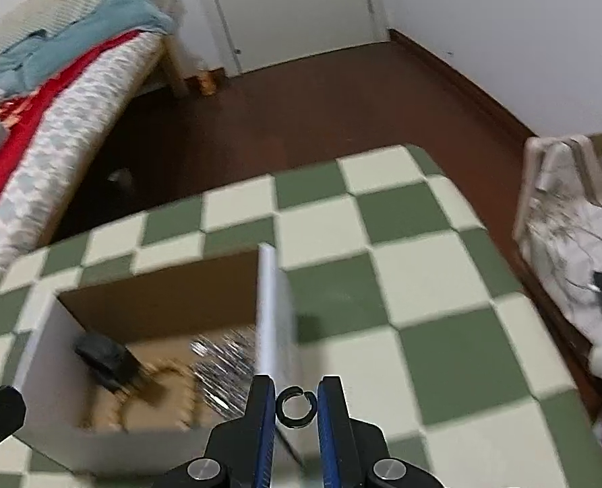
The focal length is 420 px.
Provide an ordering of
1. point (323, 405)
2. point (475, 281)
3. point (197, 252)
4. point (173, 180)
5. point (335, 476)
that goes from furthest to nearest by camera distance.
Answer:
point (173, 180), point (197, 252), point (475, 281), point (323, 405), point (335, 476)

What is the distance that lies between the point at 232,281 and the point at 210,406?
88 millimetres

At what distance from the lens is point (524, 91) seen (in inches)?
41.65

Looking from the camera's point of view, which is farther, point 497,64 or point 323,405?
point 497,64

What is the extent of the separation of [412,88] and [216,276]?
1589 millimetres

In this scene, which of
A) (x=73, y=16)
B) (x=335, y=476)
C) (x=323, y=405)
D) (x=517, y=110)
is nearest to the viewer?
(x=335, y=476)

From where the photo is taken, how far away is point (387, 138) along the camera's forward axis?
4.403 ft

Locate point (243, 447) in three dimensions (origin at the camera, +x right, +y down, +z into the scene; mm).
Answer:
(-12, 43, 80)

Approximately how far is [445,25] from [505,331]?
1576 mm

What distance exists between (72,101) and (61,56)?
844 mm

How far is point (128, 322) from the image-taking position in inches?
11.91

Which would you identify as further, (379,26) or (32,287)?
(379,26)

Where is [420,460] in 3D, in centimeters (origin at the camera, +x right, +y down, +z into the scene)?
(6.9, 12.3, 20.8)

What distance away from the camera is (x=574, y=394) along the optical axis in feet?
0.690

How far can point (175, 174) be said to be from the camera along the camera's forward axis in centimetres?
147.7

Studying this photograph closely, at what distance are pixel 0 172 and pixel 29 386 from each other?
65.1 cm

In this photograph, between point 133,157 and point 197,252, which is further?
point 133,157

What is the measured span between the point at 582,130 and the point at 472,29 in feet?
2.041

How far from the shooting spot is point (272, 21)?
6.644 feet

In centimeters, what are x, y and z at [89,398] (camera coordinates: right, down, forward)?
(-17.0, 12.0, 28.6)

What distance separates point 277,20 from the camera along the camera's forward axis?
202.4cm

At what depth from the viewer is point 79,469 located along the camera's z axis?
23.0 centimetres

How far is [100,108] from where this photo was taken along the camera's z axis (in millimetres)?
1004
